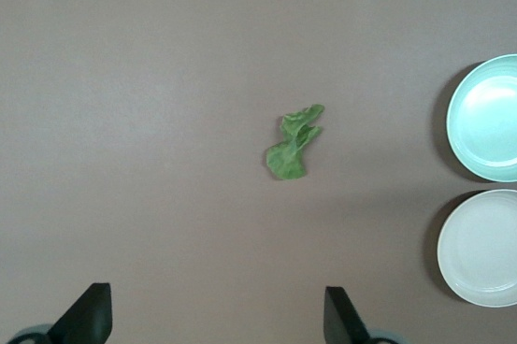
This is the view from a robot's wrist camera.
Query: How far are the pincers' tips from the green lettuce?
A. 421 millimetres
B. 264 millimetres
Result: A. 421 millimetres
